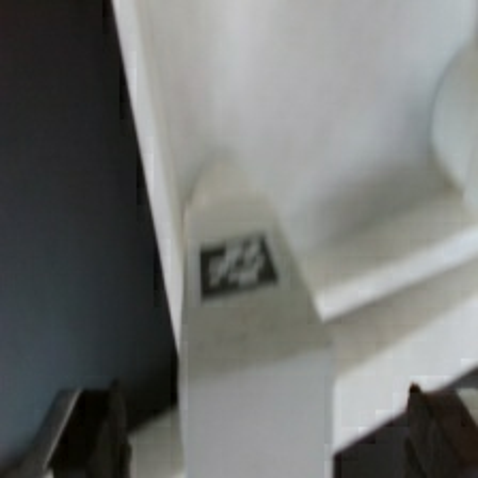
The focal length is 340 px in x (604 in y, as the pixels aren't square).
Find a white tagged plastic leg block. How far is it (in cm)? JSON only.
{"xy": [257, 391], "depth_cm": 7.0}
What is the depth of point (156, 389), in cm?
17.5
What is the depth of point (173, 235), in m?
0.129
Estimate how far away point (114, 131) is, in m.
0.149
